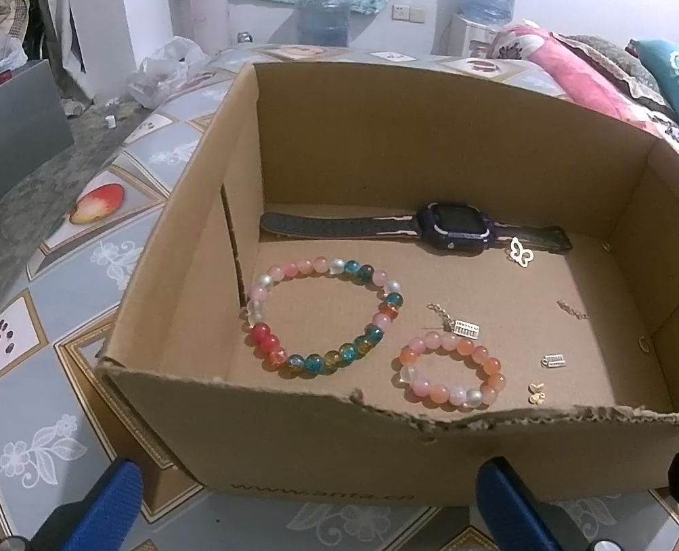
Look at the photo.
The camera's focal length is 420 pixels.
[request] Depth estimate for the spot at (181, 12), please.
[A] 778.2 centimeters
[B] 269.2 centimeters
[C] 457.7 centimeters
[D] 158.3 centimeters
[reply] D
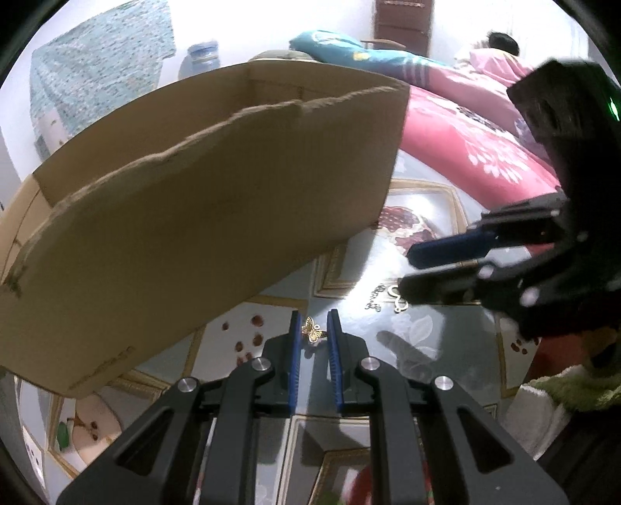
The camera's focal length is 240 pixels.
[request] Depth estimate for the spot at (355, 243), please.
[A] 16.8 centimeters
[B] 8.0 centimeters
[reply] A
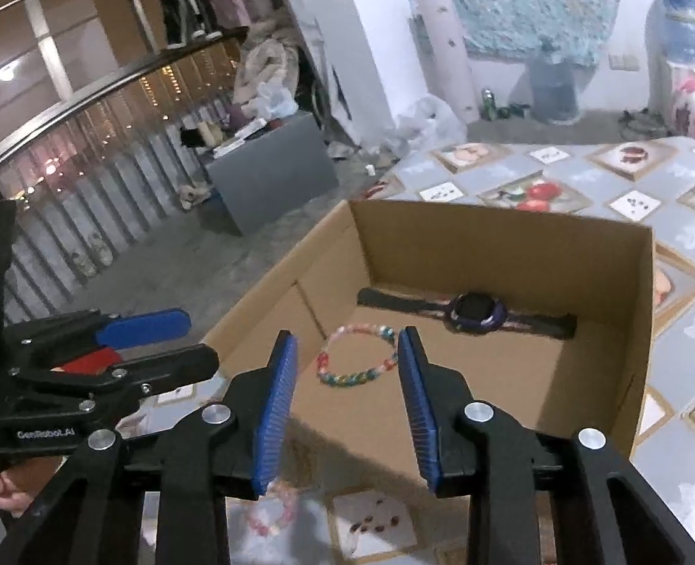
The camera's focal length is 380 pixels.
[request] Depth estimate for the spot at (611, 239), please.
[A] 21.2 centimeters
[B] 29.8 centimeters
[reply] A
